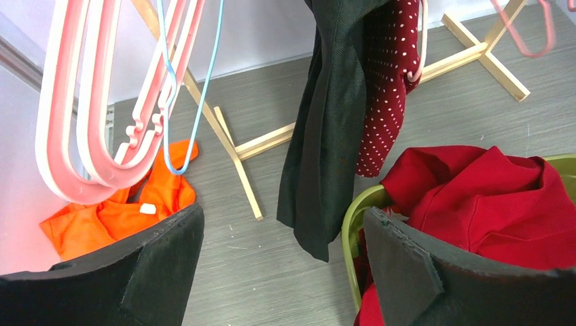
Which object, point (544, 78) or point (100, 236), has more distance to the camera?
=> point (544, 78)
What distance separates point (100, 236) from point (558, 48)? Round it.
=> roughly 41 inches
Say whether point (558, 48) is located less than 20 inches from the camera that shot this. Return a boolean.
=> false
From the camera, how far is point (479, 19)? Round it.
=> roughly 28 inches
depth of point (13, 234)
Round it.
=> roughly 19 inches
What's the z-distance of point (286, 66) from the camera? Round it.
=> roughly 28 inches
